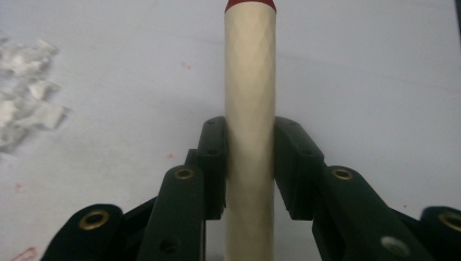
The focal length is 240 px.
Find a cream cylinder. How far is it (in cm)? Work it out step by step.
Location: (250, 16)
Edge pixels: (228, 131), (273, 131)
Apparent size = 273 - 228 = 45 px
Physical size: about 1.8 cm
Depth = focal length * physical size / apparent size = 240 * 1.8 / 45 = 9.6 cm
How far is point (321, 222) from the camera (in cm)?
7.3
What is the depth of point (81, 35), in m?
0.22
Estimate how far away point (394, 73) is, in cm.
19.1
